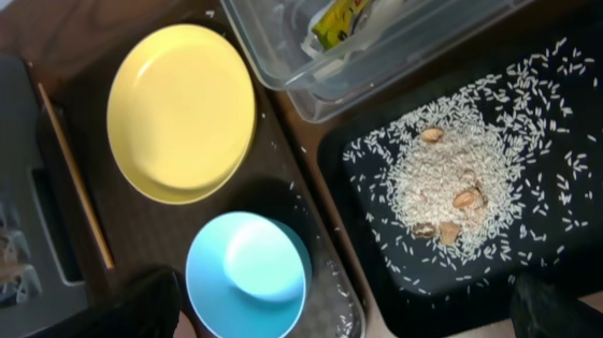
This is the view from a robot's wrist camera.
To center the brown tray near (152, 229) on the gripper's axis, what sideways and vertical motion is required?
left: 21.4 centimeters, down: 14.7 centimeters
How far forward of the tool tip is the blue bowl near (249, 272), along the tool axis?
20.7 centimeters
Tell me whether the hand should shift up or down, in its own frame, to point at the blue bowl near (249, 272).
down
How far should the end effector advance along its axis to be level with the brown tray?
25.6 centimeters
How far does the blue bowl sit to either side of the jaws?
left: 9.3 centimeters
